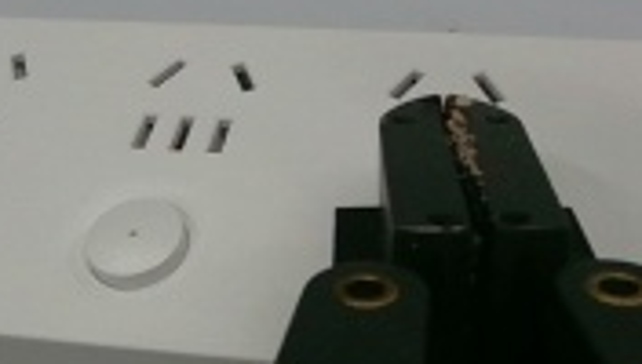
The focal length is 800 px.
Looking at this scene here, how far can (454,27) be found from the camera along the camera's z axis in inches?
7.65

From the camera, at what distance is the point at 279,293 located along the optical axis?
106mm

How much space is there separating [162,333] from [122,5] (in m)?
0.133

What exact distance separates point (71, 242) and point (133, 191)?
0.038 feet

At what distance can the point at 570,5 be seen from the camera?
197 mm

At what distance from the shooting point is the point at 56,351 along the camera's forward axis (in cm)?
10.7

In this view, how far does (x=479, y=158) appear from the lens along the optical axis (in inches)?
3.53

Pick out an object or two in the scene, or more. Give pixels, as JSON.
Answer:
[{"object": "strip", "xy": [333, 194]}]

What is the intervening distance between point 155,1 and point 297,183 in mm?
114

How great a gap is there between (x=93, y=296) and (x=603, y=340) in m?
0.071

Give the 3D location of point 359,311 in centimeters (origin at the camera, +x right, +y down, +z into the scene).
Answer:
(0.3, 1.1, 7.0)

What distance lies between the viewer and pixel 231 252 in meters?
0.112

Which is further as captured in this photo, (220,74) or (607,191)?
(220,74)

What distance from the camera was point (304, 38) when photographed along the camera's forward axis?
0.143 meters

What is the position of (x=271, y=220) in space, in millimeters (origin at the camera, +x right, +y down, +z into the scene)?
(-7, 5, 115)

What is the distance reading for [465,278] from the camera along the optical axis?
0.078 metres

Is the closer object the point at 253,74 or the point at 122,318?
the point at 122,318

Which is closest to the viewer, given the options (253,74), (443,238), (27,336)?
(443,238)
